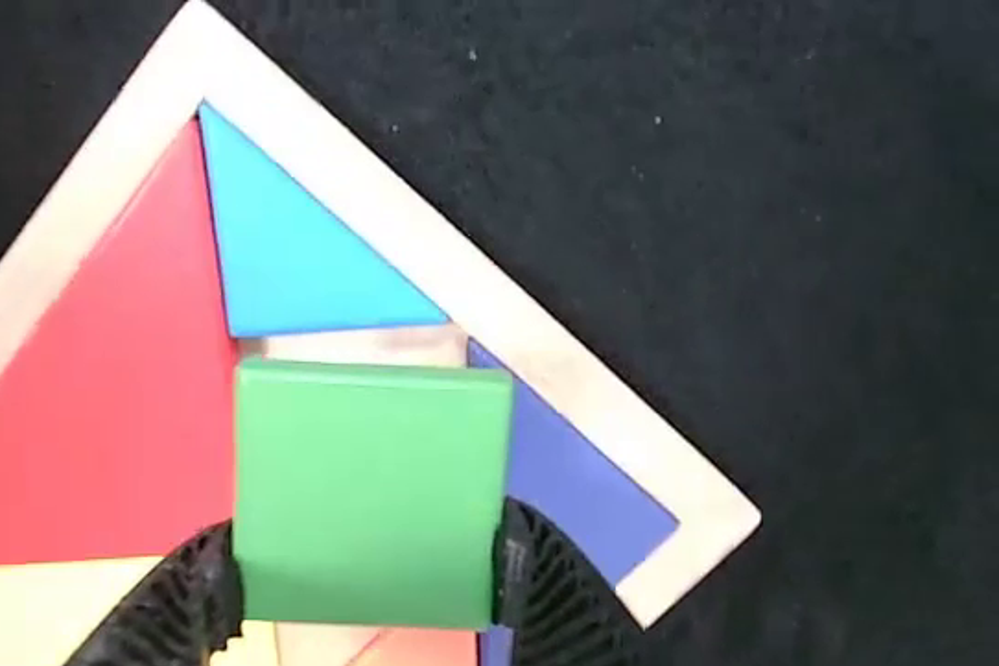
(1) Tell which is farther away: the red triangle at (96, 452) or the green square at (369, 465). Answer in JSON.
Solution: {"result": "red triangle"}
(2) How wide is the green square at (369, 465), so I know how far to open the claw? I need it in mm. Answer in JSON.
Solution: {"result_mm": 39}
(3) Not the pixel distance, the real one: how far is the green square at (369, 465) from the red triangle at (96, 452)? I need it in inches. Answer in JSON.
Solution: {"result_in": 2.0}
